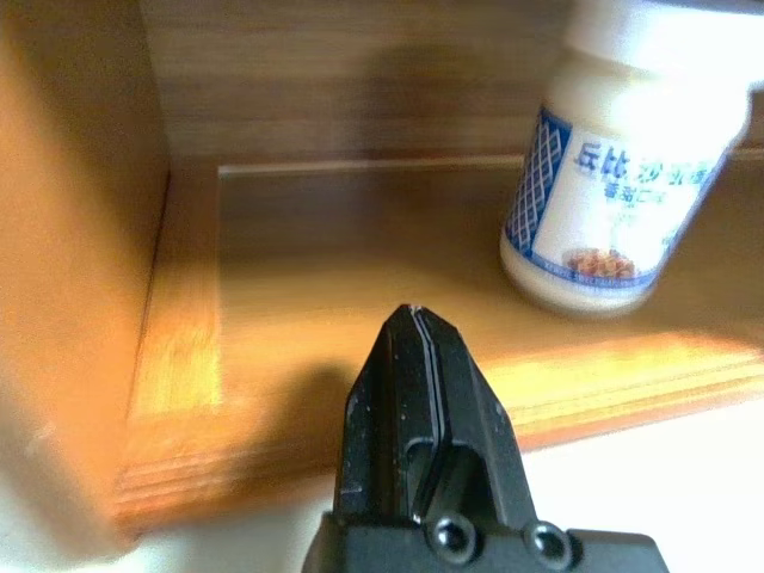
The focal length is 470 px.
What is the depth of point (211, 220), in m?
0.183
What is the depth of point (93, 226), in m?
0.104
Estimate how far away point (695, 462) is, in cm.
14.2
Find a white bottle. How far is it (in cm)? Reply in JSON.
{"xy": [646, 108], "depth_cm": 12.2}
